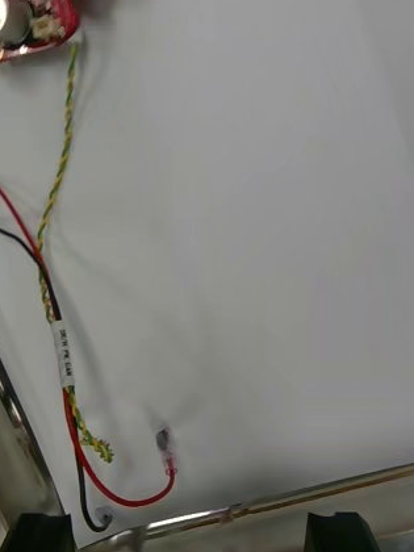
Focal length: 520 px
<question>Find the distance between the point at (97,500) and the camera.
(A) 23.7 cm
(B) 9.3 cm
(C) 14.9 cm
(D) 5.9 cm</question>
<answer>A</answer>
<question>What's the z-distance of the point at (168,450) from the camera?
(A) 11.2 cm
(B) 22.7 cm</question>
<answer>B</answer>
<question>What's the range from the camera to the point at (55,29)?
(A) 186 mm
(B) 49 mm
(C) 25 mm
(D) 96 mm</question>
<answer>A</answer>
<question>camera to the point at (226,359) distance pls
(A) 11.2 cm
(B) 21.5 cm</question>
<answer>B</answer>
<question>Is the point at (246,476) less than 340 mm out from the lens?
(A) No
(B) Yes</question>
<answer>B</answer>
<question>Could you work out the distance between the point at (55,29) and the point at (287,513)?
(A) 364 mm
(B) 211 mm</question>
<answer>B</answer>
